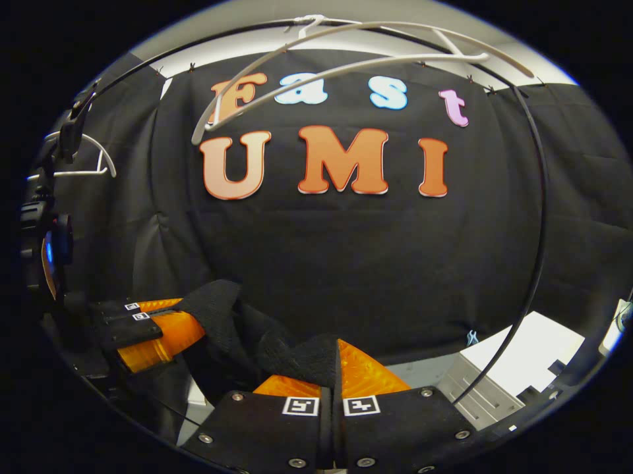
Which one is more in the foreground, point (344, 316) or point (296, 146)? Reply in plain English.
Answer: Point (296, 146) is the nearer one.
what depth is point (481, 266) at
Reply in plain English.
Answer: About 95.2 cm from the camera.
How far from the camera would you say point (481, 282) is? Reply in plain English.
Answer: It's roughly 97.7 cm from the lens.
